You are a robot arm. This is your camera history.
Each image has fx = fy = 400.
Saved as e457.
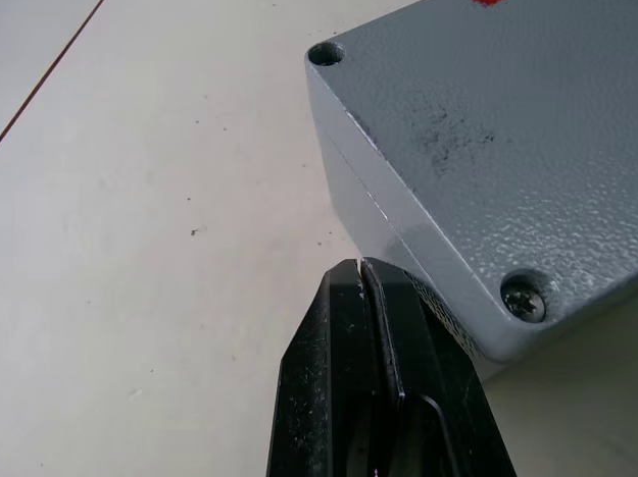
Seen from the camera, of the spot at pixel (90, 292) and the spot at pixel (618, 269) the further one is the spot at pixel (90, 292).
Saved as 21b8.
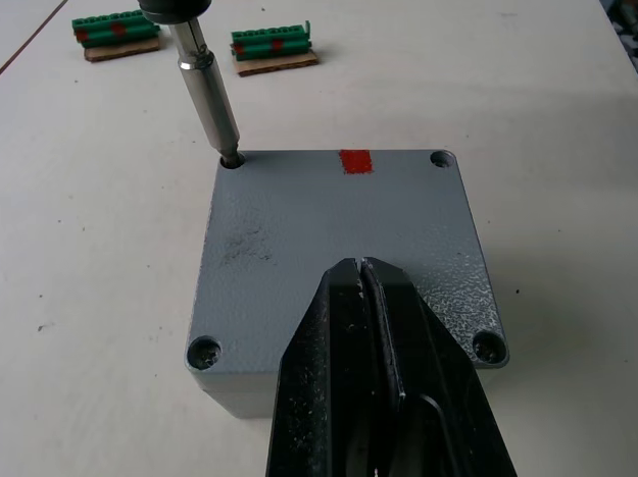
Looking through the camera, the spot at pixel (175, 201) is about 0.189m away.
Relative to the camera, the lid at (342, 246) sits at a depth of 0.112m.
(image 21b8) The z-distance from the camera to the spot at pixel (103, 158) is 0.203m.
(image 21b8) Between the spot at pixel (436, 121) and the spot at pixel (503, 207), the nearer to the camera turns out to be the spot at pixel (503, 207).
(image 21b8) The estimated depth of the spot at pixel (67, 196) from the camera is 0.190m.
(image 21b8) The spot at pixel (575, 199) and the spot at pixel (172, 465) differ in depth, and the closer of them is the spot at pixel (172, 465).
